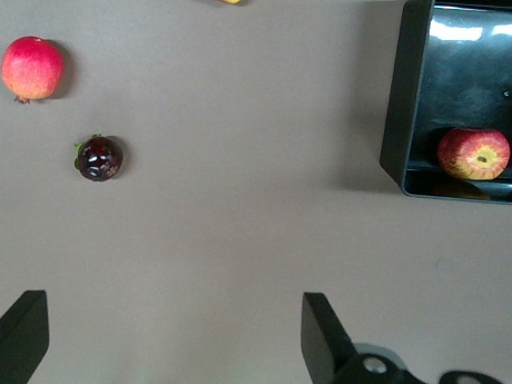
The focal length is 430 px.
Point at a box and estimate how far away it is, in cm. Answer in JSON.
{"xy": [473, 36], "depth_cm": 54.9}
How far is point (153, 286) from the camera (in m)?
0.648
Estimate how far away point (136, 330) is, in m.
0.664
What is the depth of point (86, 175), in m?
0.571
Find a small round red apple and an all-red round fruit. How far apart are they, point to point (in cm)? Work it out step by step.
Small round red apple: at (471, 153), depth ≈ 51.7 cm
All-red round fruit: at (31, 66), depth ≈ 52.4 cm
Offset in the image plane ≈ 54.4 cm
Depth offset = 52.4 − 51.7 = 0.7 cm
Straight-line distance = √(offset in the image plane² + depth offset²) = √(54.4² + 0.7²) = 54.4 cm
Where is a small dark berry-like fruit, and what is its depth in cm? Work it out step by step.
Location: (100, 157)
Edge pixels: (76, 158), (122, 158)
Span in pixels = 122 − 76 = 46 px
Real span ≈ 6.1 cm
Depth = focal length × real span ÷ span in pixels = 430 × 6.1 ÷ 46 = 57.0 cm
